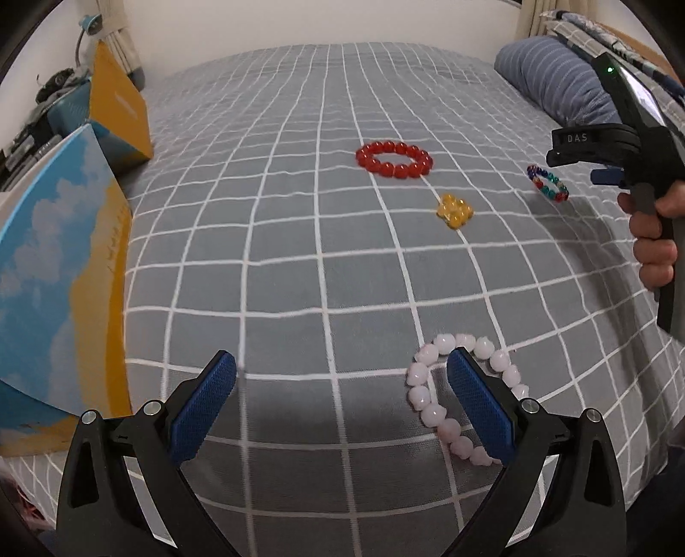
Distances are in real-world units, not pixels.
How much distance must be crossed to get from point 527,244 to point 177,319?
0.254 m

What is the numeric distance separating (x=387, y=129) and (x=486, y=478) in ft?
1.187

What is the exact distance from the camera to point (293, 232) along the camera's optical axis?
17.6 cm

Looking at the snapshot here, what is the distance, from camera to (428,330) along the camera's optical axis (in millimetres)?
136

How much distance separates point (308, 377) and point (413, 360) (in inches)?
2.12

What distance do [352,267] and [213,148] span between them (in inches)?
10.43

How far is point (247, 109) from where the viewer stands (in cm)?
38.6

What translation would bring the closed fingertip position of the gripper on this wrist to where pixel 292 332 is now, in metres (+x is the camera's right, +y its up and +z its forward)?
(-0.025, 0.007, 0.008)

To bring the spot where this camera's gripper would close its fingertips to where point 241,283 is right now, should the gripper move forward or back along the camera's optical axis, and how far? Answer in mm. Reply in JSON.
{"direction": "forward", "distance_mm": 24}

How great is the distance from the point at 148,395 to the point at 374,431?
0.419 ft

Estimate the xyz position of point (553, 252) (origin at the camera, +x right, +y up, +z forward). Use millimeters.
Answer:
(175, 24, 163)

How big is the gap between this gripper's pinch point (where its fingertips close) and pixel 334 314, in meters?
0.021

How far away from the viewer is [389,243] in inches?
6.54

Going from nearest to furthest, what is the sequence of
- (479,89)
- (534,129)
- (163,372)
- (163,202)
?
(163,372) < (163,202) < (534,129) < (479,89)

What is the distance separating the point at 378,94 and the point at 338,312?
18.65 inches

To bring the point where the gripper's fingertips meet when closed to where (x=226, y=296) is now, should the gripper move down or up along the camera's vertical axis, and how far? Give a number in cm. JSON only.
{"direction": "up", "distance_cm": 2.5}

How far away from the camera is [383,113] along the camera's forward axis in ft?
1.118

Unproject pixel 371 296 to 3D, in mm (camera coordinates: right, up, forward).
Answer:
(18, -9, 147)

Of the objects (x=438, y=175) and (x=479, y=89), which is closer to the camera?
(x=438, y=175)

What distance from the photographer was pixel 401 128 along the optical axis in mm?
300

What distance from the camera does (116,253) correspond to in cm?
15.9

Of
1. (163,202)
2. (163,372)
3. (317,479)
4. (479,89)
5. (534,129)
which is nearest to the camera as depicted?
(317,479)

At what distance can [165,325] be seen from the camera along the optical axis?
0.447 ft

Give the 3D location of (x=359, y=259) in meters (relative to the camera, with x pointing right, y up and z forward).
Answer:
(0.012, 0.013, 0.160)

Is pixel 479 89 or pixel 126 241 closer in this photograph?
pixel 126 241

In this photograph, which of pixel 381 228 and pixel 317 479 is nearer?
pixel 317 479

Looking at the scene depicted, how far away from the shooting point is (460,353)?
10.2 centimetres
